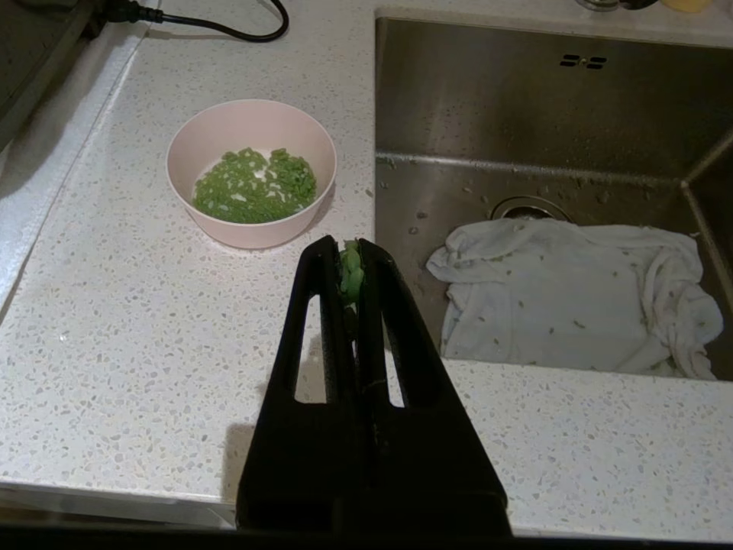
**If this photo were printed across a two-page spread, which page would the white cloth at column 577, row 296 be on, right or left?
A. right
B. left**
A.

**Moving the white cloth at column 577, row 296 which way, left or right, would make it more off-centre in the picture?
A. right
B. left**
A.

